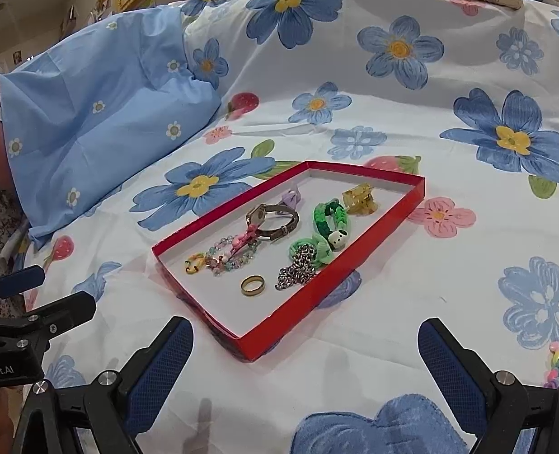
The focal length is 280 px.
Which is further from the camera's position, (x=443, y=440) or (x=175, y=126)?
(x=175, y=126)

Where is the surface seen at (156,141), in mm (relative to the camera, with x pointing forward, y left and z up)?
(651, 321, 222)

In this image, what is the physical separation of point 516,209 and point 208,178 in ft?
1.66

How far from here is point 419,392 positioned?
0.427 ft

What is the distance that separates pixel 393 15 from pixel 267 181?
0.46 metres

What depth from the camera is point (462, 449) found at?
0.09m

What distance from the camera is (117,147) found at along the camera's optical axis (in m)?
0.60

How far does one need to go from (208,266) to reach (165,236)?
4.37 inches

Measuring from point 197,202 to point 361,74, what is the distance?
0.43m

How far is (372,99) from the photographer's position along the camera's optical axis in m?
0.53

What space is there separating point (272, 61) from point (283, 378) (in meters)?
0.69

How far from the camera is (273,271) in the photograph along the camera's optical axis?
10.75 inches

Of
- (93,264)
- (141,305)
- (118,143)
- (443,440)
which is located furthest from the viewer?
(118,143)

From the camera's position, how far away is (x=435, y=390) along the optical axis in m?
0.13

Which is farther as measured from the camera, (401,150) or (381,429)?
(401,150)

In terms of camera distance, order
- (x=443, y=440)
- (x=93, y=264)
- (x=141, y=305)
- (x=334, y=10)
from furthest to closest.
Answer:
(x=334, y=10), (x=93, y=264), (x=141, y=305), (x=443, y=440)

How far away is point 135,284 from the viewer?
9.93 inches

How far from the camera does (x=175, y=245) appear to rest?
34.3cm

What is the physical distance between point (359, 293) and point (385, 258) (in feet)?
0.17

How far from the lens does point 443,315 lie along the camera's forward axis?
0.17 metres

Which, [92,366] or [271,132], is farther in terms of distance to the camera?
[271,132]

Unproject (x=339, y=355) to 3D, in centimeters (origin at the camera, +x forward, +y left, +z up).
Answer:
(17.1, -4.0, -8.7)

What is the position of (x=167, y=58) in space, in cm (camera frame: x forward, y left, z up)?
(76.2, 38.6, 56.6)
